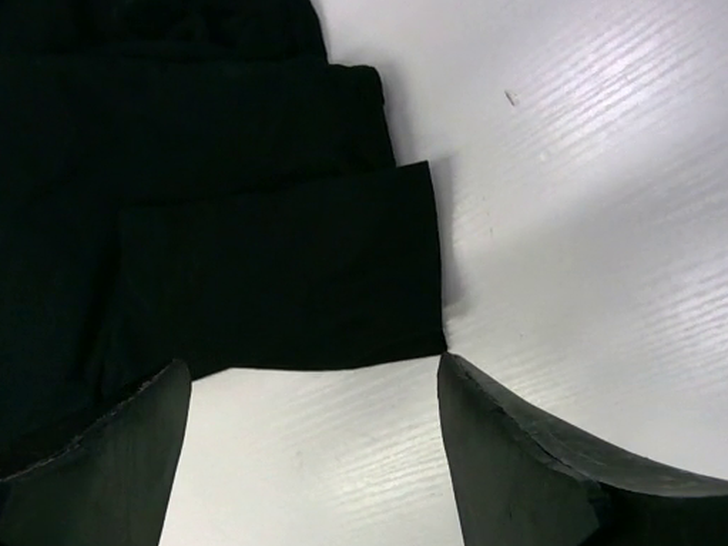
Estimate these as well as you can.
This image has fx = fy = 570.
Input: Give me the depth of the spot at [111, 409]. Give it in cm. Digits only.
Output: 10.2
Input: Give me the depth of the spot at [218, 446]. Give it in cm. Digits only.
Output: 32.8
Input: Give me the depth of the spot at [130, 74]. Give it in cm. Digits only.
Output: 29.6
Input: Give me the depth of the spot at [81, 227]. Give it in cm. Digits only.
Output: 32.5
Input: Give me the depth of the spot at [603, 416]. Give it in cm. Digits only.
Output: 24.9
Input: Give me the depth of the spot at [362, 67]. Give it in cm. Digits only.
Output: 25.9
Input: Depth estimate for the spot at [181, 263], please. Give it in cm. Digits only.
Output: 30.4
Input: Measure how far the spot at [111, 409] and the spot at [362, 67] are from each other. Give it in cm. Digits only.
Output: 20.2
